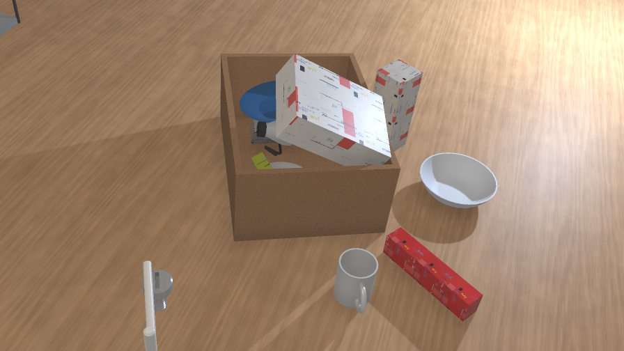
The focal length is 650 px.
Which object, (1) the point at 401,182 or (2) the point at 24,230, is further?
(1) the point at 401,182

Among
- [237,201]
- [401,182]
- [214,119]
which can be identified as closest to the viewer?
[237,201]

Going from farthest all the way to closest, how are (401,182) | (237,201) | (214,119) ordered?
(214,119) > (401,182) > (237,201)

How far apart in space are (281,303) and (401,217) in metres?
0.335

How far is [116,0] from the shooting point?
1900mm

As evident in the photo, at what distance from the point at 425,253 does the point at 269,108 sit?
457mm

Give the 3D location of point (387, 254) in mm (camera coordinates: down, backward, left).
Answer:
(152, -1242, -145)

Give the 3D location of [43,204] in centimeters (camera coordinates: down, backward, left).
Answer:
(5.6, -125.8, 52.3)

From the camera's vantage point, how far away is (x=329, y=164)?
56.28 inches

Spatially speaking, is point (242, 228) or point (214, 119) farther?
point (214, 119)

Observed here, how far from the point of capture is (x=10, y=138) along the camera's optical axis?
1394 mm

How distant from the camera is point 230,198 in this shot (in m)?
1.275

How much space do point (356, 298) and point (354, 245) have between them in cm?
15.3

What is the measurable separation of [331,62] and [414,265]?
1.715 ft

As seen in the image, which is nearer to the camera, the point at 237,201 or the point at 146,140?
the point at 237,201

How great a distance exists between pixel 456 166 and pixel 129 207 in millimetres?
706

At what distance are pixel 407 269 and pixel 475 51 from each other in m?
0.906

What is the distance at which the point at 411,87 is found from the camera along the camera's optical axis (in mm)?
1381

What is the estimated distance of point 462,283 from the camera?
1149 mm

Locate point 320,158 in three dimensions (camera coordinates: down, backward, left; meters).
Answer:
(-0.038, -1.441, -0.018)

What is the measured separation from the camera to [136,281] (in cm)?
114.2

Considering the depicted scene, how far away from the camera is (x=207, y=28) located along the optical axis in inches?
71.93

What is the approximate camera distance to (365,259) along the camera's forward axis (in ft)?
3.769
